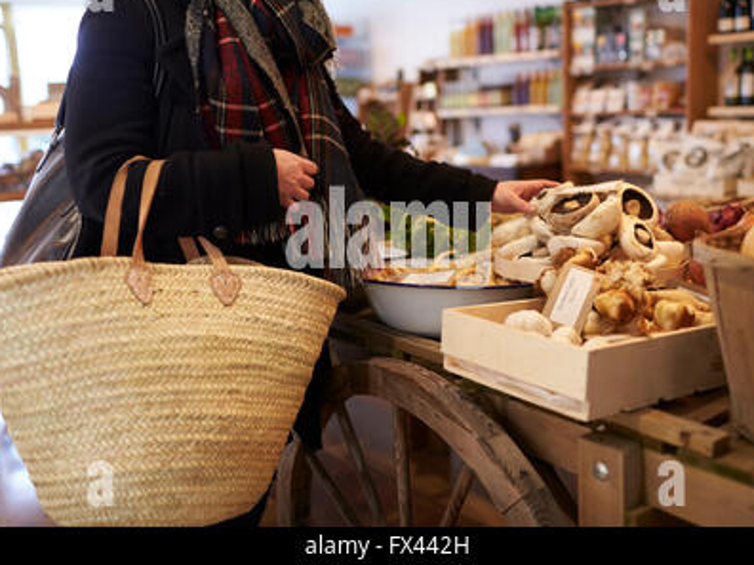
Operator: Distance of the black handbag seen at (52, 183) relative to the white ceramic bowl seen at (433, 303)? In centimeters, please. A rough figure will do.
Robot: Approx. 70 cm
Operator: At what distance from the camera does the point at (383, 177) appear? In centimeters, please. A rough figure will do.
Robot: Approx. 247 cm
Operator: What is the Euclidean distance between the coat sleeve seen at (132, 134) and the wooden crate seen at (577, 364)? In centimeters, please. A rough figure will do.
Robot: Approx. 81 cm
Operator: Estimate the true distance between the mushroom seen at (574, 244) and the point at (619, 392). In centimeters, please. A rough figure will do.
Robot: Approx. 34 cm
